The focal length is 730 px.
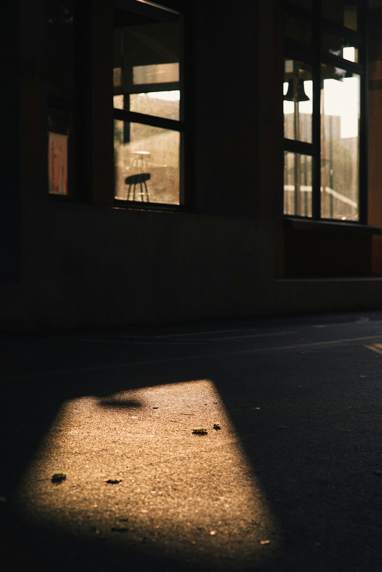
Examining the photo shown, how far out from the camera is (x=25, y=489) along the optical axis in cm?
367

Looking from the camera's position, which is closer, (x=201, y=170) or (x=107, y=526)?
(x=107, y=526)

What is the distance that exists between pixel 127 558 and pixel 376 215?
24531 mm

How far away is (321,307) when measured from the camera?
19.1 meters

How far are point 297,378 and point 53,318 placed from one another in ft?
21.5

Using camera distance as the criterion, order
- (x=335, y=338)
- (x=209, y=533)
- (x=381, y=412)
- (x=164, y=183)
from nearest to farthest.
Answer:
1. (x=209, y=533)
2. (x=381, y=412)
3. (x=335, y=338)
4. (x=164, y=183)

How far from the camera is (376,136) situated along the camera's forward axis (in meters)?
26.4

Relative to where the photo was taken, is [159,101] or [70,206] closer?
[70,206]

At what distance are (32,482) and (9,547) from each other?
851mm

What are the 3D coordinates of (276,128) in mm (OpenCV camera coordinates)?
(2398, -4406, 20391)

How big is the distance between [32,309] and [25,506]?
9.52 metres

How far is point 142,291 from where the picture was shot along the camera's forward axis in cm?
1465

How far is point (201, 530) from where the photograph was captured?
3.11 metres

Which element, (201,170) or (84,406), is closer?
(84,406)

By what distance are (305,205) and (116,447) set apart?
59.4 feet

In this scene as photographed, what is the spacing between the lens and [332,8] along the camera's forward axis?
23156 millimetres

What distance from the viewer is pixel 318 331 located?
42.4ft

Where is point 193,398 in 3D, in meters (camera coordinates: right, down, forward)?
(0.03, 0.99, 6.41)

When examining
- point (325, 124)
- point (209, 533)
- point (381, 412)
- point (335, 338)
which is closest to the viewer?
point (209, 533)

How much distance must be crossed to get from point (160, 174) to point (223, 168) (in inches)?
72.0

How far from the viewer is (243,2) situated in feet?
59.9

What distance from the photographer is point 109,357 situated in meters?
9.28

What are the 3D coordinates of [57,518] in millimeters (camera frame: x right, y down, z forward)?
(-591, 1034, 3240)
